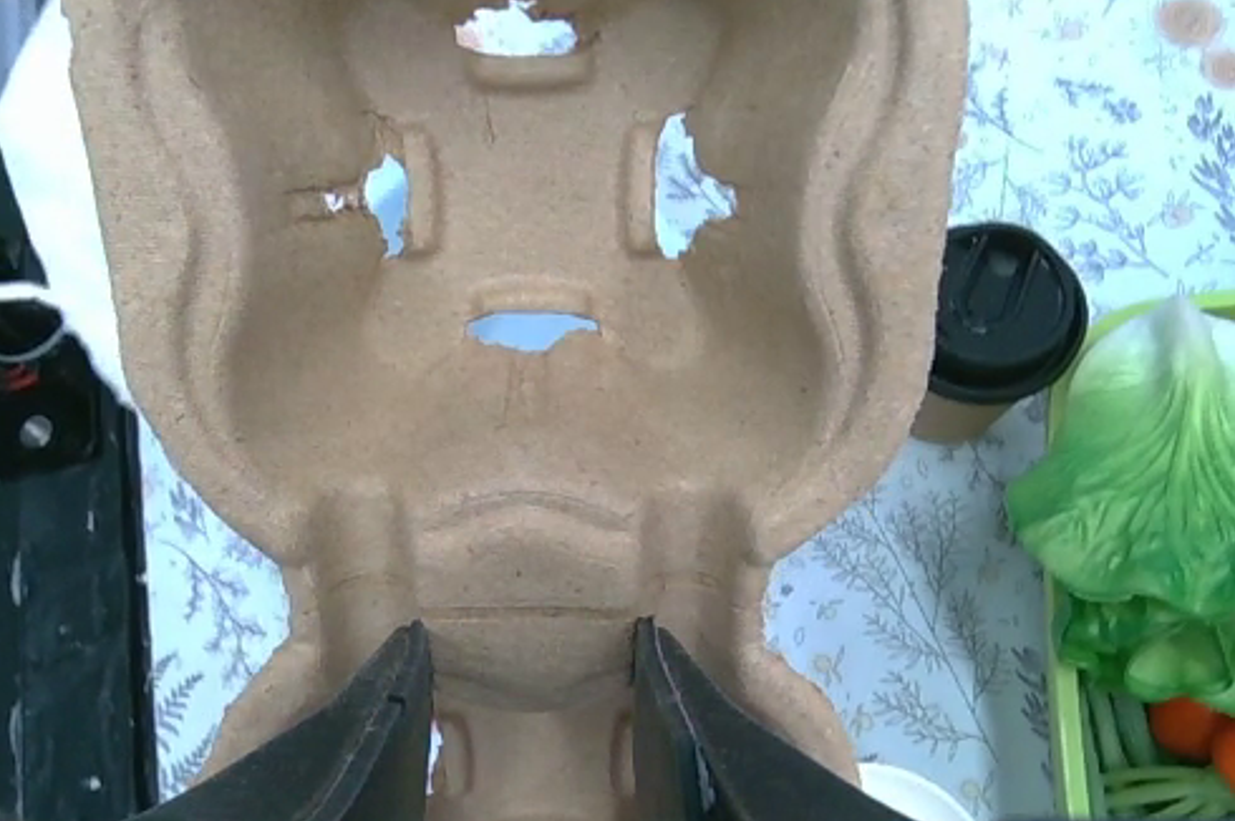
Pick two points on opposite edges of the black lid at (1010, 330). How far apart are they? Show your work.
Real size ~ 8.0 cm
Edges: (1004, 401), (1020, 228)
Size in the image = sqrt((1020 - 1004)**2 + (401 - 228)**2) = 174 px
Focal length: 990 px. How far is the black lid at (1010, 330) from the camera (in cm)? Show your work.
Distance = focal length * real size / size in the image = 990 * 8.0 / 174 = 45.5 cm
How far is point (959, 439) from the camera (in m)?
0.504
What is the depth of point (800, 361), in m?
0.132
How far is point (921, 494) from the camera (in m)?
0.513
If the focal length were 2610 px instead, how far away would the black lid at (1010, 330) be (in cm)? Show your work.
Distance = focal length * real size / size in the image = 2610 * 8.0 / 174 = 120.0 cm
